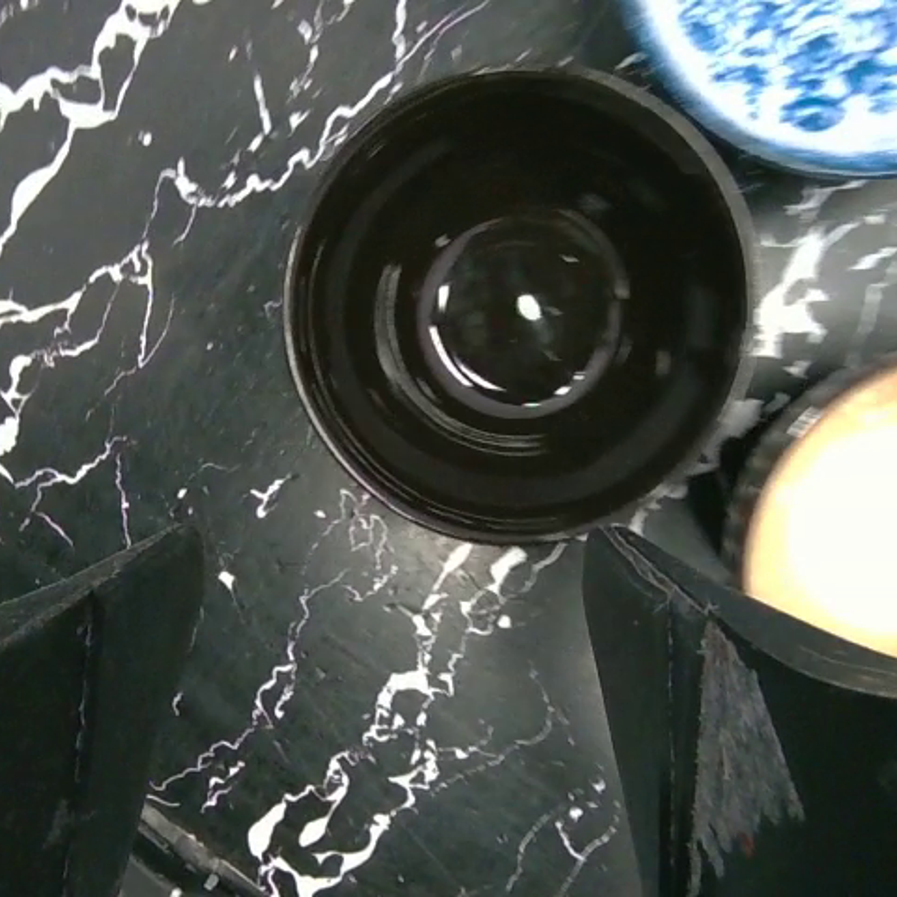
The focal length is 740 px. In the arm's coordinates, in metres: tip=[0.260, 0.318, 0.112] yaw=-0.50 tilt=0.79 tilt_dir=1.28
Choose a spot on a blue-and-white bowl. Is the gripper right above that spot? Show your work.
Blue-and-white bowl: pixel (856, 88)
Where the gripper would land: (425, 506)
Error right in the image ≈ 0.109 m
Error up in the image ≈ 0.110 m
Image right, in the arm's axes = (cos(yaw), sin(yaw)) = (cos(-0.50), sin(-0.50)) = (0.878, -0.479)
Image up, in the arm's axes = (-sin(yaw), cos(yaw)) = (0.479, 0.878)
Move = error right × image right + error up × image up = 0.109 × (0.878, -0.479) + 0.110 × (0.479, 0.878) = (0.148, 0.044) m
New position = tip + move = (0.260, 0.318) + (0.148, 0.044) = (0.408, 0.362) m
Length of the move = √(0.148² + 0.044²) = 0.154 m
Lined up (within 0.02 m)? 0.154 ≥ 0.02, so no
